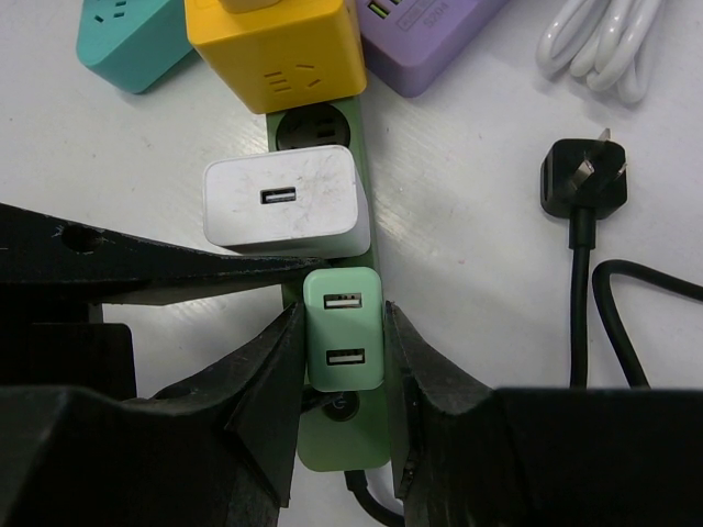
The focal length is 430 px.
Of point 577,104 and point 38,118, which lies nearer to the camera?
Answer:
point 577,104
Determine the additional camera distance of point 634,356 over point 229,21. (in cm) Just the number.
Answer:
2.4
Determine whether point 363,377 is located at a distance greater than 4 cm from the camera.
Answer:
Yes
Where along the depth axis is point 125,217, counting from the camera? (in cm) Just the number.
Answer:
25.1
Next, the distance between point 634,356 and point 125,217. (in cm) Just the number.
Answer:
26.9
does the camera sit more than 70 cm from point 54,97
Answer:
No
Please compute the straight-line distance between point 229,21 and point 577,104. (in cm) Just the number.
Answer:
17.5
